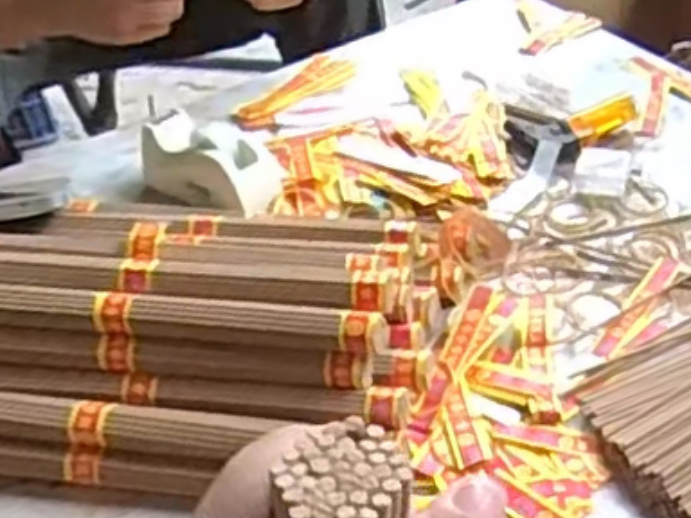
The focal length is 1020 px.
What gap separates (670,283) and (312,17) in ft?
2.066

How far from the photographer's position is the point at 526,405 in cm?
65.0

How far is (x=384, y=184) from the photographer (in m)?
0.856

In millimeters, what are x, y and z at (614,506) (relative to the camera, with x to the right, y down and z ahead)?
(160, 149, 588)

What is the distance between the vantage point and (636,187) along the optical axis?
841mm

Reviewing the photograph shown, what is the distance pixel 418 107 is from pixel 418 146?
82 mm

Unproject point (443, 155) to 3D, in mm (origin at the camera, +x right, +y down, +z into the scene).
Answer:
(86, -88, 882)

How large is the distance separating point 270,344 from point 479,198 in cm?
26.7

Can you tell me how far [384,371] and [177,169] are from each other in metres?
0.316

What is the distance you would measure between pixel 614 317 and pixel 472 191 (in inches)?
7.37

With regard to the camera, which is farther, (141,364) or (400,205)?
(400,205)

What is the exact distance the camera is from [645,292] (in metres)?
0.733

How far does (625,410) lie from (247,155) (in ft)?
1.268

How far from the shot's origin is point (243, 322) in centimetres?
65.9

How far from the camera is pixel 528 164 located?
2.885 ft

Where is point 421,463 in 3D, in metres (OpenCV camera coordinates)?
(0.048, 0.127, 0.632)

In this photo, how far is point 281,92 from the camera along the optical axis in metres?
1.015

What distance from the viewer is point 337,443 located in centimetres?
20.0

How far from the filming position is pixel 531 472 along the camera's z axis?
24.15 inches

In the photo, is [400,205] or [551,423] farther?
[400,205]
